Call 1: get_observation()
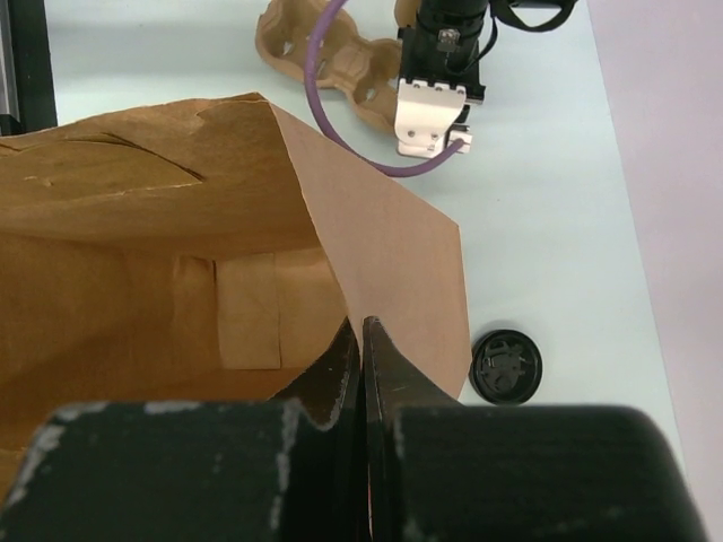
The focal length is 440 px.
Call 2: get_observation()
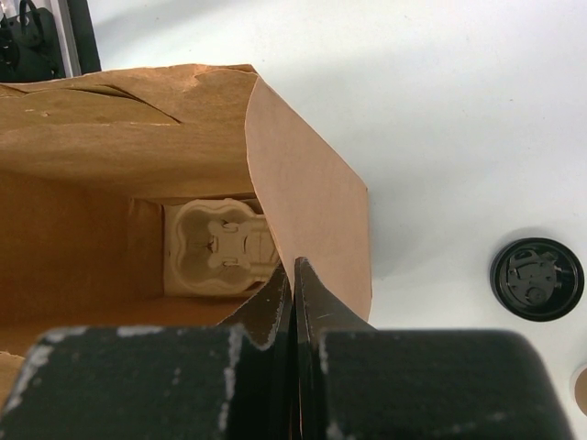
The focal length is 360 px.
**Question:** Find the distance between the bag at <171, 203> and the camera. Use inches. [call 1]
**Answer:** 8.2 inches

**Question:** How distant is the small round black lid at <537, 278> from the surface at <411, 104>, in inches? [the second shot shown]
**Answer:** 9.7 inches

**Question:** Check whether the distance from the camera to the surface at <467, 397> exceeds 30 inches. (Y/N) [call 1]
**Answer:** N

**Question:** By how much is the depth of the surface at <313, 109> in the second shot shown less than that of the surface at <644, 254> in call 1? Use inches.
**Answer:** 6.0 inches

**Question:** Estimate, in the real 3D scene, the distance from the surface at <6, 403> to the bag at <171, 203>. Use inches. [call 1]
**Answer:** 6.1 inches

